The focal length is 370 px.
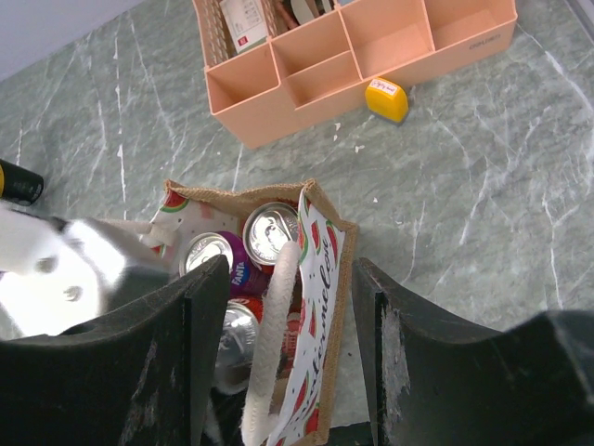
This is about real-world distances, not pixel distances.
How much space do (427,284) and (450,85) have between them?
0.224 m

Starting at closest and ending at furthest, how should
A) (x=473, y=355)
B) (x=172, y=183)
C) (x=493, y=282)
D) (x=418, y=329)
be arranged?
(x=473, y=355), (x=418, y=329), (x=172, y=183), (x=493, y=282)

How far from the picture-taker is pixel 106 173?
1.810 feet

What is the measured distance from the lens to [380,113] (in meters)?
0.411

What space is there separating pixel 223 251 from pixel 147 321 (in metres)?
0.237

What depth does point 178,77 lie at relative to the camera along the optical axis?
0.554 metres

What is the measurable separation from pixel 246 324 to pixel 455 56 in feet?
1.138

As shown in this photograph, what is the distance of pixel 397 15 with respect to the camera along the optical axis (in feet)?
1.292

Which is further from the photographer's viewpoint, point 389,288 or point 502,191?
point 502,191

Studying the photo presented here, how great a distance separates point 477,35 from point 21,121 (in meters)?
0.752

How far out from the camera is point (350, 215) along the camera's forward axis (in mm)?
407

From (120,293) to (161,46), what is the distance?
1.889 feet

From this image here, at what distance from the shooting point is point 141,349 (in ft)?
0.246

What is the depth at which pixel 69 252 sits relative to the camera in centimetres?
12.8

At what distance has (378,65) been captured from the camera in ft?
1.377

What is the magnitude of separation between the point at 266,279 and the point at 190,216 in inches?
3.60

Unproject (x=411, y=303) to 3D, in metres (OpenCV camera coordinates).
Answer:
(0.028, 0.022, 0.095)

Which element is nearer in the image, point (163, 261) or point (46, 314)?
point (46, 314)

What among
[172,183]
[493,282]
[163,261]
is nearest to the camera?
[163,261]

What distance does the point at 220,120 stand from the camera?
40.6 cm

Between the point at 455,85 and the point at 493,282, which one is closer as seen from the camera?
the point at 493,282

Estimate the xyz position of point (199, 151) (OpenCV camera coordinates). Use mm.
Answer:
(-145, -94, 502)

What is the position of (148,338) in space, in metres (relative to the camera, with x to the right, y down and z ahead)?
(-0.034, 0.025, 0.078)
